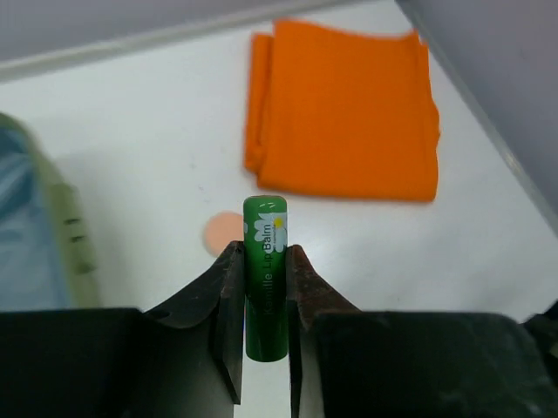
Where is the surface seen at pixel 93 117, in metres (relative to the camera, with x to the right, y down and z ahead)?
(-0.256, -0.131, 0.460)

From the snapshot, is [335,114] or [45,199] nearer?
[45,199]

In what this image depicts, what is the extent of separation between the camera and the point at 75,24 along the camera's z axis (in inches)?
17.40

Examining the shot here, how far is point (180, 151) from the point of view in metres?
0.47

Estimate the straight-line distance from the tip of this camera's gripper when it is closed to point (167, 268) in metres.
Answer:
0.30

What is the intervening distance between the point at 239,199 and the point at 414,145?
0.907 feet

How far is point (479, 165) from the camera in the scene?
0.57 metres

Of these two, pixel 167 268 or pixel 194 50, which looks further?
pixel 194 50

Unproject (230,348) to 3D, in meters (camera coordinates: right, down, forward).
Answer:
(-0.012, 0.032, 0.080)

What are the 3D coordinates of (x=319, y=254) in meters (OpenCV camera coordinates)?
(0.051, 0.054, 0.455)

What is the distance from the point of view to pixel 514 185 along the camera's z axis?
1.881 ft

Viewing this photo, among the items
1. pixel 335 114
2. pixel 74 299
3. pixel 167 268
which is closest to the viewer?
pixel 74 299

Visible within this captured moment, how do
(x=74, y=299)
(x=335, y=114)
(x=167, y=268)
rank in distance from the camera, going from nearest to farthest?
(x=74, y=299) < (x=167, y=268) < (x=335, y=114)

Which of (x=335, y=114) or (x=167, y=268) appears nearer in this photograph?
(x=167, y=268)

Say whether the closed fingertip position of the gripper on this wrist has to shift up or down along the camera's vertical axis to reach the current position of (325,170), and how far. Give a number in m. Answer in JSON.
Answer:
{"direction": "up", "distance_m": 0.077}

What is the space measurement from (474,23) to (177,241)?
608 millimetres

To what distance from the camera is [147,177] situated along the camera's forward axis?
44.5 cm

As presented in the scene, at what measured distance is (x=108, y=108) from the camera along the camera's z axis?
0.47 m

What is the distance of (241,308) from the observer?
0.10 meters

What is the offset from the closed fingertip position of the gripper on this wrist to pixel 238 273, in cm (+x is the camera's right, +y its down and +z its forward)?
(-0.8, 0.2, -4.3)

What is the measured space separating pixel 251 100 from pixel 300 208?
0.18m

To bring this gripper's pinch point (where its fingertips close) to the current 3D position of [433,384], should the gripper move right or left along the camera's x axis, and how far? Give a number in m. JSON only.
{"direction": "right", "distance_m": 0.019}

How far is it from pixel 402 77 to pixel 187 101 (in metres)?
0.34

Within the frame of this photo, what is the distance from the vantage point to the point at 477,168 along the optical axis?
1.863ft

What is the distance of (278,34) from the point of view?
1.768 ft

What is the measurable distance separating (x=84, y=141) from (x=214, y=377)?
0.47 meters

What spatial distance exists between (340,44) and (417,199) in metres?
0.28
